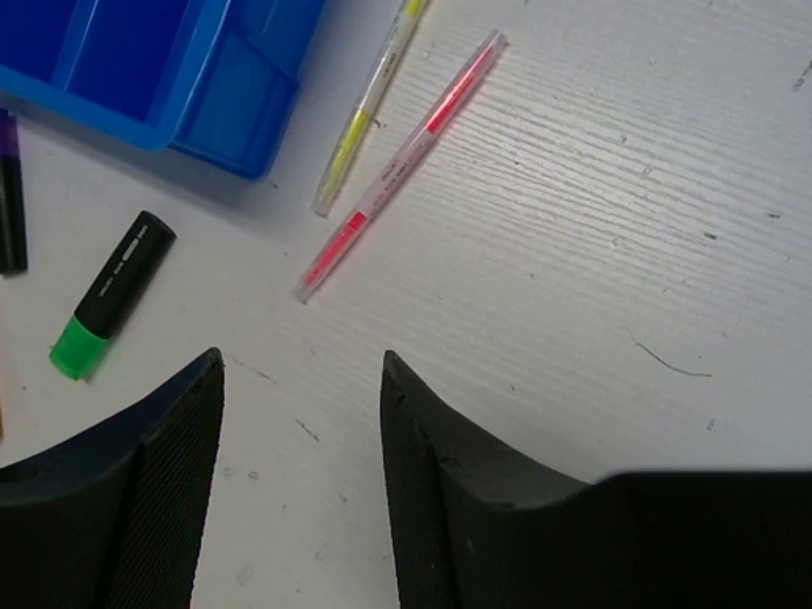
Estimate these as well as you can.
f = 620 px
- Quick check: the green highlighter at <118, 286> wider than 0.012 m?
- Yes
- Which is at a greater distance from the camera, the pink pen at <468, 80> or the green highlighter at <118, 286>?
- The green highlighter
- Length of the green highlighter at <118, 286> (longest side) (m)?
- 0.106 m
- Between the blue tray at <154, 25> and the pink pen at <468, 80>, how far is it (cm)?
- 16.9 cm
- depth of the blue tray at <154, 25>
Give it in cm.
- 32.4 cm
